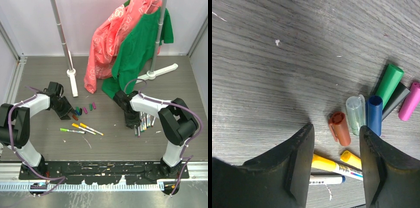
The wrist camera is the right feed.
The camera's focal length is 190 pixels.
> How far from the camera would you say the blue cap at [374, 115] is? Round it.
From the lens, the blue cap at [374, 115] is about 14 cm away.
> Should the TCP slide left or right to align with the blue cap at [374, 115]?
To line up with the blue cap at [374, 115], the gripper must shift right.
